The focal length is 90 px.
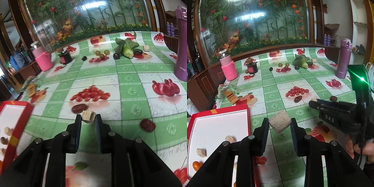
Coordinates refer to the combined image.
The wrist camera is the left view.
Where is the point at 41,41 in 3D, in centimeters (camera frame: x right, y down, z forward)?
(-81.9, -86.3, 107.2)

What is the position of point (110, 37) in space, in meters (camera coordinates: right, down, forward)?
(0.102, -0.313, 0.421)

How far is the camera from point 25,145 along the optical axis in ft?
0.452

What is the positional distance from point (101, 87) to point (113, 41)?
14.20 inches

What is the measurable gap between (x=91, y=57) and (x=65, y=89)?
22.2 centimetres

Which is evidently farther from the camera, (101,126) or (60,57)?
(60,57)

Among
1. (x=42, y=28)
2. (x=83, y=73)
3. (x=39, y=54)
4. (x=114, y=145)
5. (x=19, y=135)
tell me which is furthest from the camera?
(x=42, y=28)

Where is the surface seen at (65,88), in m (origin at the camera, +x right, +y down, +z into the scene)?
(-0.082, -0.014, 0.255)

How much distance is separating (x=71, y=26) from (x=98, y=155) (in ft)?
4.371

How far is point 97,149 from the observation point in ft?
0.384

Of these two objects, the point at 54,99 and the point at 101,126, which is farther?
the point at 54,99

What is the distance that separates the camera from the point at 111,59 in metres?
0.326

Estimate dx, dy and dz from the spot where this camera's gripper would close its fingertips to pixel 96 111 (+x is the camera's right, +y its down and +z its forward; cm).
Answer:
(1.2, -0.3, 4.3)

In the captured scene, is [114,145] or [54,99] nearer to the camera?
[114,145]

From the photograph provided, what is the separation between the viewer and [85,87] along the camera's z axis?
9.14 inches

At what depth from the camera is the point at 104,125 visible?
0.094m

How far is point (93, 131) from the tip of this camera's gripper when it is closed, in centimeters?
3.1

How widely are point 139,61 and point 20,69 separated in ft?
5.785

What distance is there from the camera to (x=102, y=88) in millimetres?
216

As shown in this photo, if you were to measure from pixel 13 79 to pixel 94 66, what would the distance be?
85.92 inches

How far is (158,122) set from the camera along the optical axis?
118 millimetres

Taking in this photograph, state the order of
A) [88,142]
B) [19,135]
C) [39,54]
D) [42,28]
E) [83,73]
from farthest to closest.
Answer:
[42,28] → [39,54] → [83,73] → [19,135] → [88,142]

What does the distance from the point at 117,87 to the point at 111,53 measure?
24.9 centimetres

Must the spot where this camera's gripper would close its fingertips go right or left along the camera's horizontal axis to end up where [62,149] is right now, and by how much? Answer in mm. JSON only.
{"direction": "left", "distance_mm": 16}

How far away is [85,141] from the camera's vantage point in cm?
13.2

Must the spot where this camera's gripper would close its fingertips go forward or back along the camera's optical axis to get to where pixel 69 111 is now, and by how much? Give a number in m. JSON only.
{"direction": "forward", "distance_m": 0.060}

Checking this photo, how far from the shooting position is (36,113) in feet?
0.692
